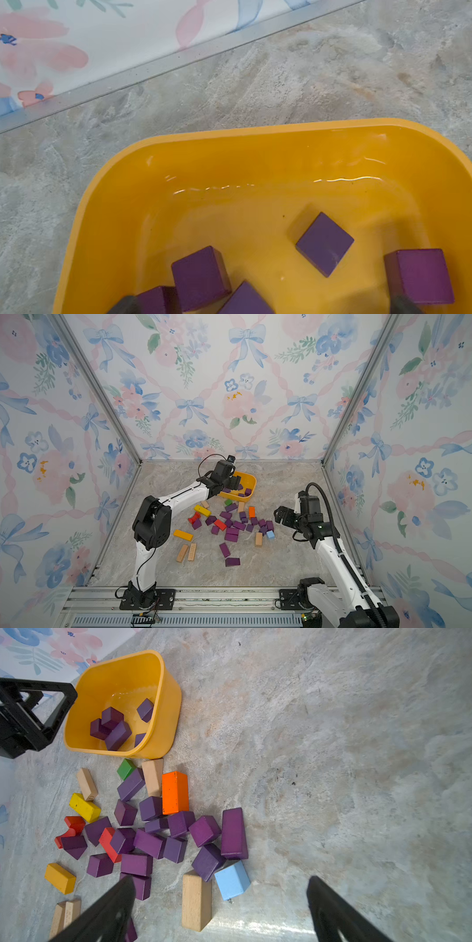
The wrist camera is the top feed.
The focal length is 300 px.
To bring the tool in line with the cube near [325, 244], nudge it right.
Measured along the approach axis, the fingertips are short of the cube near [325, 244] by 9.1 cm.
